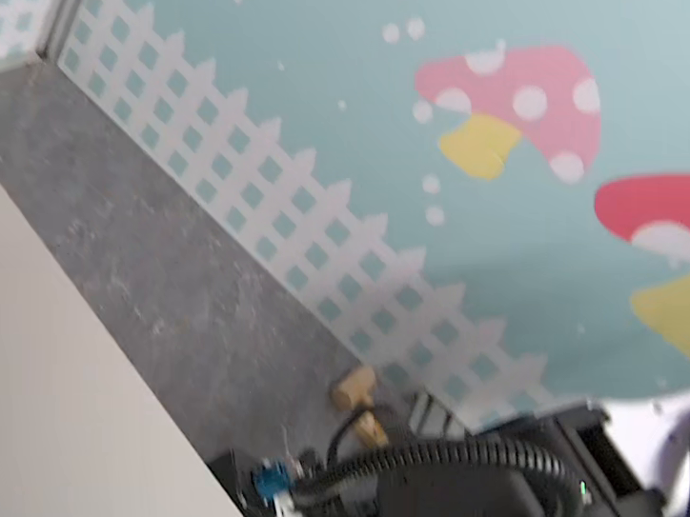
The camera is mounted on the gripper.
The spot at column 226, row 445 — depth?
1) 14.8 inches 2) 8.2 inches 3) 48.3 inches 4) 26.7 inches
4) 26.7 inches
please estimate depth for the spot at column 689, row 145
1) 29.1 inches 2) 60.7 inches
1) 29.1 inches
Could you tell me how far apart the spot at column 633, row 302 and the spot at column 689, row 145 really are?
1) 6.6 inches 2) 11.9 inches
1) 6.6 inches
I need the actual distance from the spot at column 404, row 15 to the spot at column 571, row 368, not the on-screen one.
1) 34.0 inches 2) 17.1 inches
2) 17.1 inches
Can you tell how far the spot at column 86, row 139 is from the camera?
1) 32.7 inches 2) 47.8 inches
1) 32.7 inches
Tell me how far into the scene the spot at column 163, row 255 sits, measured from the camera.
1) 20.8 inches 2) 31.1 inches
2) 31.1 inches
